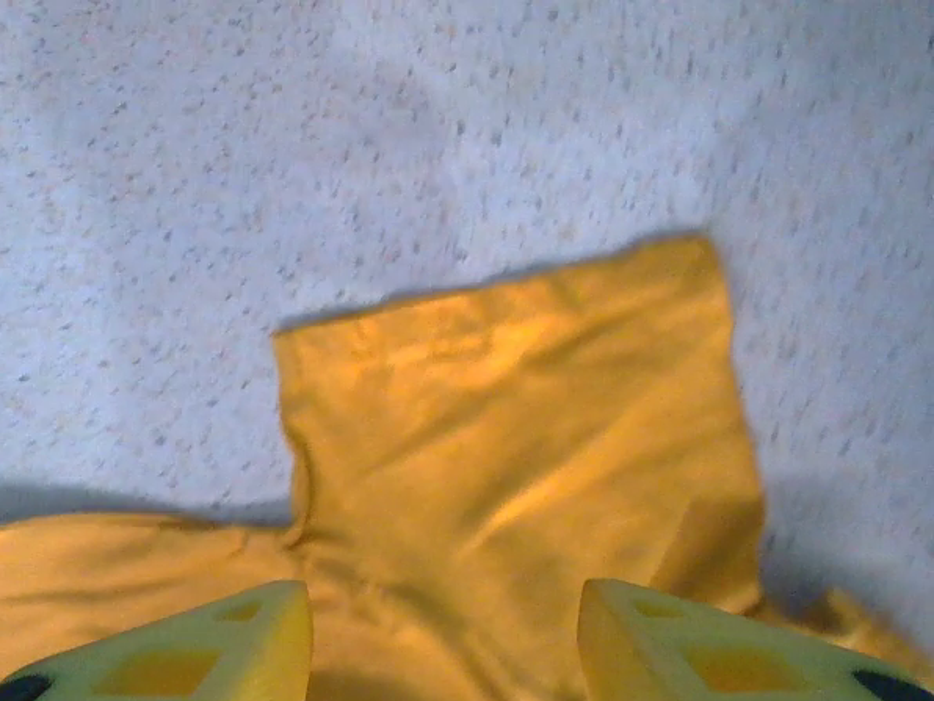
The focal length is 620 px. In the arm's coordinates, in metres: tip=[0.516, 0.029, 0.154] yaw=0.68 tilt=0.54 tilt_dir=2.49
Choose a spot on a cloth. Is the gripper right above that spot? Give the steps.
Cloth: pixel (506, 443)
Spot straight below the gripper: (493, 498)
Gap right in the picture ≈ 0.006 m
Gap up in the picture ≈ 0.021 m
Picture right, in the arm's axes = (cos(yaw), sin(yaw)) = (cos(0.68), sin(0.68)) = (0.778, 0.629)
Picture up, in the arm's axes = (-sin(yaw), cos(yaw)) = (-0.629, 0.778)
Move = gap right · picture right + gap up · picture up = 0.006 · (0.778, 0.629) + 0.021 · (-0.629, 0.778) = (-0.009, 0.020) m
Goal = tip + move = (0.516, 0.029) + (-0.009, 0.020) = (0.507, 0.049) m
Length of the move = √((-0.009)² + 0.020²) = 0.022 m
Lined up (within 0.02 m)? 0.022 ≥ 0.02, so no
